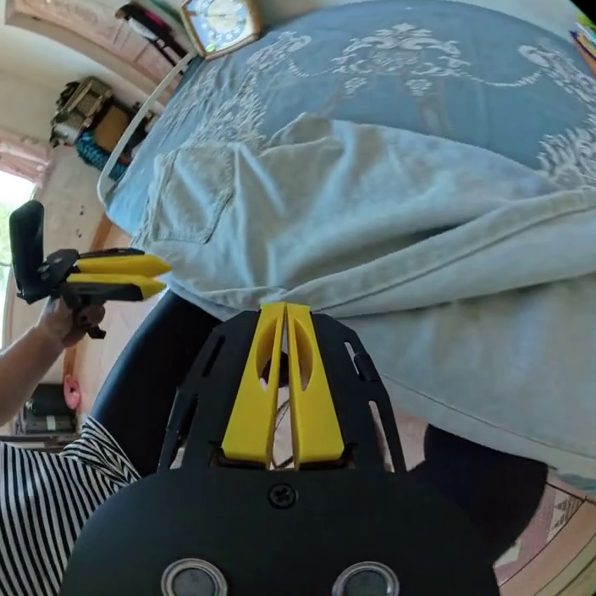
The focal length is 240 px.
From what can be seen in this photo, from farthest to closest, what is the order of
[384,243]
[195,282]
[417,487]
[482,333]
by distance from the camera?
1. [195,282]
2. [384,243]
3. [482,333]
4. [417,487]

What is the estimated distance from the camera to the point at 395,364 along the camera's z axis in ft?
0.941

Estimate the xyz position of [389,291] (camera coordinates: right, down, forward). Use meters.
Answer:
(0.121, -0.009, 0.301)

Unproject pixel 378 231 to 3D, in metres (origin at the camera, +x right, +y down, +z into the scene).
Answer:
(0.117, -0.097, 0.332)

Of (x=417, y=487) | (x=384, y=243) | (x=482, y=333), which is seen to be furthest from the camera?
(x=384, y=243)

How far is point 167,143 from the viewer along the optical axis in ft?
2.805

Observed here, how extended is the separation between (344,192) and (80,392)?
4726 mm

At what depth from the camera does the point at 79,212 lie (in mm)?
2663

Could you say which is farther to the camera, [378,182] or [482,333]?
[378,182]

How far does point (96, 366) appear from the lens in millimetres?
2443

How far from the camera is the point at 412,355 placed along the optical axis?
0.279 meters

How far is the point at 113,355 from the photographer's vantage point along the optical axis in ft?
7.200

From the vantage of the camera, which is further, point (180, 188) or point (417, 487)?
point (180, 188)

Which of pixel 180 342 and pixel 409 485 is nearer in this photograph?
pixel 409 485

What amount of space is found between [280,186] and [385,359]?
1.133 ft

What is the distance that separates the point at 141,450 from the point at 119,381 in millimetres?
158

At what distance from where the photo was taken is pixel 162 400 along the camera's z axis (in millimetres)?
429

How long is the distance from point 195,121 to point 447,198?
0.980 m

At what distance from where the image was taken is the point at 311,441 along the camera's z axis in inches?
2.38

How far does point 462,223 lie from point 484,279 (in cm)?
8.3

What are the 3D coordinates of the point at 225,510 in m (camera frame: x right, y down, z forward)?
(-0.016, 0.047, 0.038)

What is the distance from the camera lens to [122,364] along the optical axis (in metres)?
0.432

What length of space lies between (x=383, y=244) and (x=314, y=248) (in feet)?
0.347
